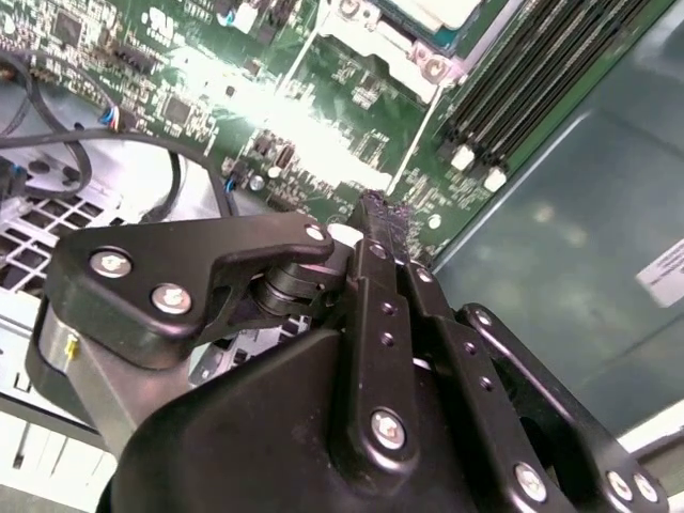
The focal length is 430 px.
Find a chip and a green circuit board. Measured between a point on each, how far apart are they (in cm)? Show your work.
Chip: at (67, 27), depth ≈ 19.6 cm
Green circuit board: at (212, 91), depth ≈ 20.9 cm
Difference in the image plane ≈ 6.9 cm
Depth difference = 20.9 - 19.6 = 1.3 cm
Total distance = √(difference in the image plane² + depth difference²) = √(6.9² + 1.3²) = 7.0 cm
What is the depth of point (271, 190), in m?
0.236
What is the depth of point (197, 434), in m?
0.055
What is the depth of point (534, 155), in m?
0.213
